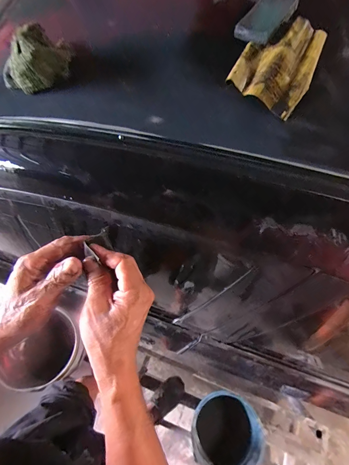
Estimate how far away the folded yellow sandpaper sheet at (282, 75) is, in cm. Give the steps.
Edge pixels: (307, 19), (257, 98)
True size ≈ 12.4 cm
Apparent size = √((307 - 257)² + (98 - 19)²) = 93 px
Focal length ≈ 240 px
Depth = focal length × true size / apparent size = 240 × 12.4 / 93 = 32.0 cm
